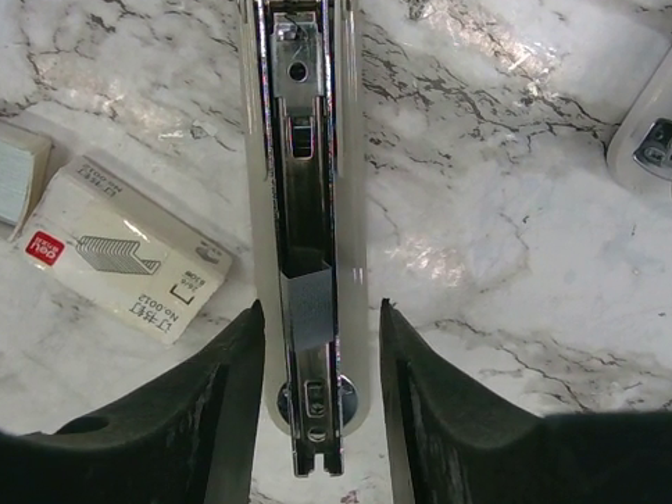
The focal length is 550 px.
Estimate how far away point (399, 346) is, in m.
0.11
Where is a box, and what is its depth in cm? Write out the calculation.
Pixel: (110, 245)
Edges: (42, 198), (202, 306)
Size in the image = sqrt((202 - 42)^2 + (306 - 198)^2) = 193 px
True size ≈ 5.3 cm
Depth = focal length * true size / size in the image = 550 * 5.3 / 193 = 15.1 cm
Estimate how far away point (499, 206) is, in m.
0.17
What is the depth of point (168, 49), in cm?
14.8
